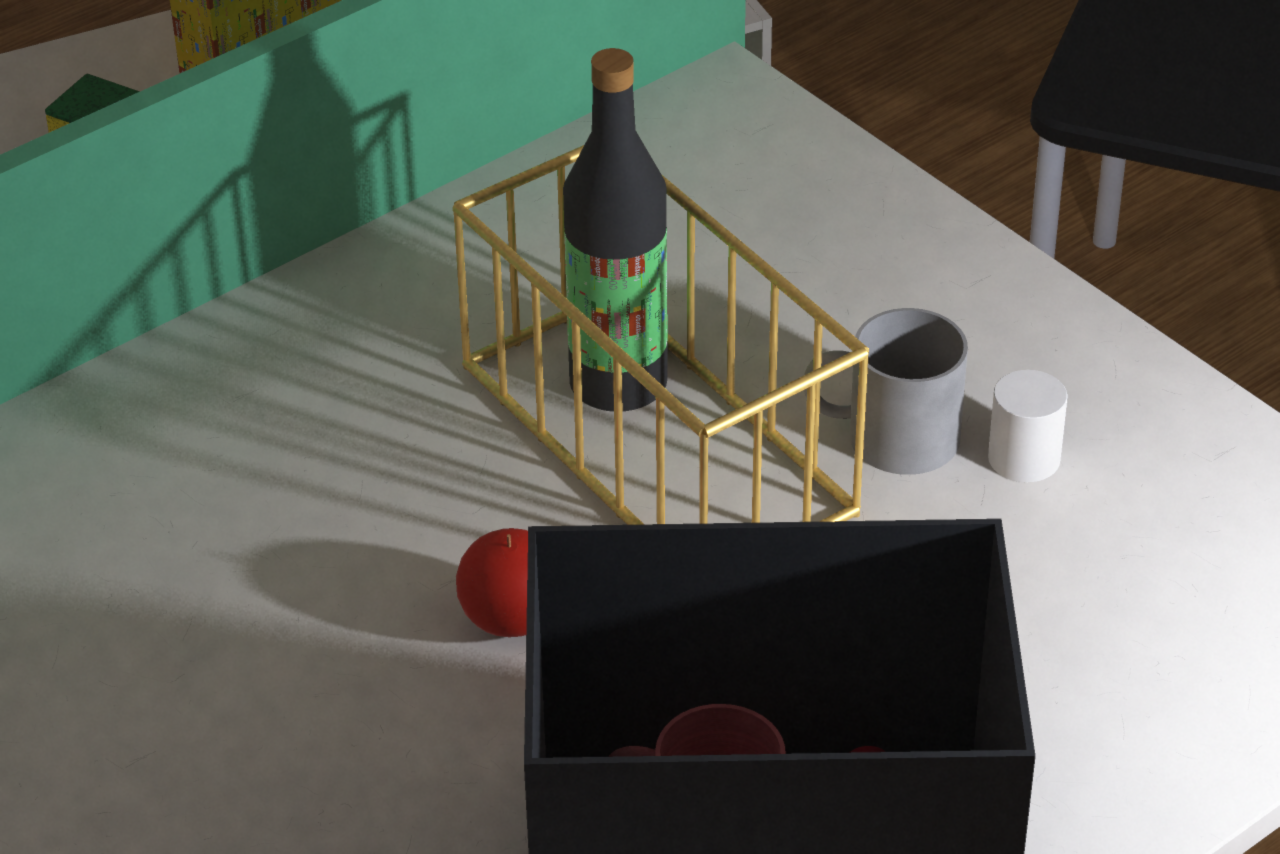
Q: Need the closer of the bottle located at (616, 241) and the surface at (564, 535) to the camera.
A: The surface at (564, 535).
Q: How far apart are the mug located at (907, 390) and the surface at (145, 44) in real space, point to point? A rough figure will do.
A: Around 1.0 m.
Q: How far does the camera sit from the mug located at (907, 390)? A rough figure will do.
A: Around 2.3 m.
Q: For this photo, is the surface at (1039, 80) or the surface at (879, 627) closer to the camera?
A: The surface at (879, 627).
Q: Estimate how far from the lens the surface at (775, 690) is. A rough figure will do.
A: Around 2.1 m.
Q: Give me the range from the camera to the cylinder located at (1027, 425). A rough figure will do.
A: Around 2.3 m.
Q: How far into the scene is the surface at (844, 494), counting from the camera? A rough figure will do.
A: Around 2.3 m.
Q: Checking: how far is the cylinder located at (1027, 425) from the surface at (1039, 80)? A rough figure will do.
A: Around 1.8 m.
